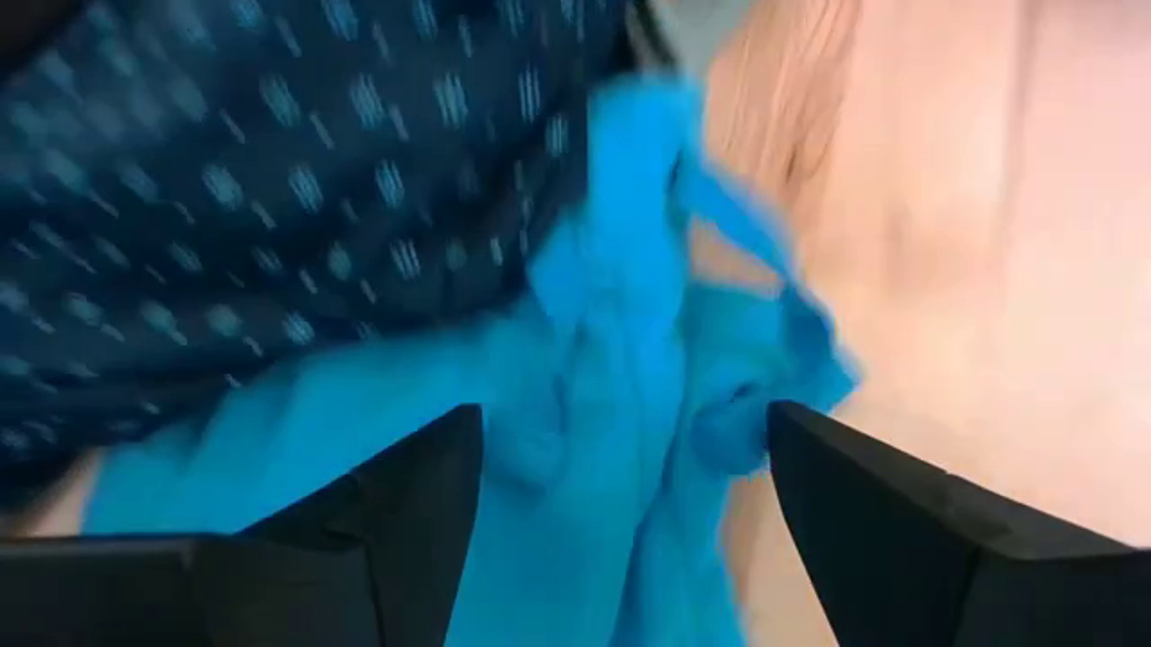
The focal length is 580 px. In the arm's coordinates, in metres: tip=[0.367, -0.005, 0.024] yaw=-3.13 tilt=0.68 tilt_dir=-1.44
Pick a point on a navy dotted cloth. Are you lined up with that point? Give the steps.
Navy dotted cloth: at (294, 164)
Where the gripper would land if lowered straight down: (633, 432)
Offset right in the picture ≈ -0.058 m
Offset up in the picture ≈ 0.044 m
Picture right, in the arm's axes = (cos(yaw), sin(yaw)) = (cos(-3.13), sin(-3.13)) = (-1.000, -0.012)
Picture up, in the arm's axes = (-sin(yaw), cos(yaw)) = (0.012, -1.000)
Move = offset right × picture right + offset up × picture up = -0.058 × (-1.000, -0.012) + 0.044 × (0.012, -1.000) = (0.059, -0.043) m
Target = tip + move = (0.367, -0.005) + (0.059, -0.043) = (0.426, -0.048) m
Distance to move = √(0.059² + (-0.043)²) = 0.073 m
Lined up (within 0.02 m)? 0.073 ≥ 0.02, so no
